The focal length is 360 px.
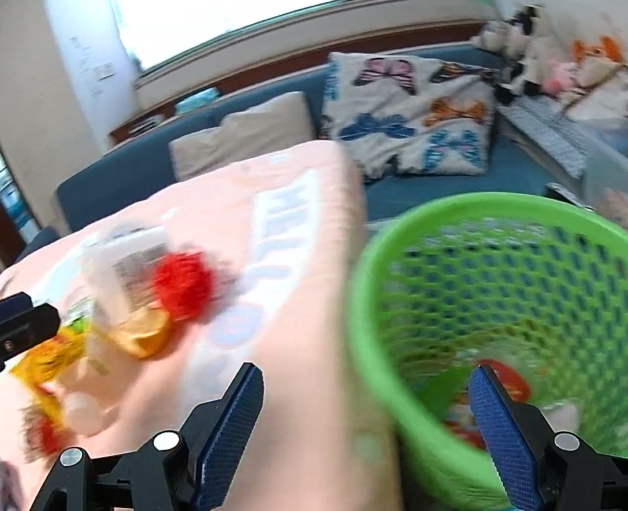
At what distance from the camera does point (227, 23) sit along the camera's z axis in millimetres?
1746

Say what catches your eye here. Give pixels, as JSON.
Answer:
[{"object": "red cup", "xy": [507, 379]}]

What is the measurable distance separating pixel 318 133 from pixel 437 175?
49.0 cm

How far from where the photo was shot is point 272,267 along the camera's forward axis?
1.169ft

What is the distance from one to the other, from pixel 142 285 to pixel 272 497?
23.4 centimetres

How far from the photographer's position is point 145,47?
1828mm

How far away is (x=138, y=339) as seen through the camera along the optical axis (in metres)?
0.286

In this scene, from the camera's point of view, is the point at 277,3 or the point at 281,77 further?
the point at 277,3

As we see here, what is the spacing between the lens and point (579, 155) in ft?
2.144

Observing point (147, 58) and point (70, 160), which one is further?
point (147, 58)

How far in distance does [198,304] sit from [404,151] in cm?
90.9

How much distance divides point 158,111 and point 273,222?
1.540 metres

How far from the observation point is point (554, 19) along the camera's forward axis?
80.3 centimetres

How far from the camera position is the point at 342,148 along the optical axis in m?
0.571

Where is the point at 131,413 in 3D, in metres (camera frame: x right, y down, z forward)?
(-0.162, 0.129, 0.255)

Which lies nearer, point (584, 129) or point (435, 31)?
point (584, 129)

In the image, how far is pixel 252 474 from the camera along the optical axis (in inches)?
7.43

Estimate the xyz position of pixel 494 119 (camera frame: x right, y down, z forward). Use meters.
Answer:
(0.618, -0.495, 1.078)
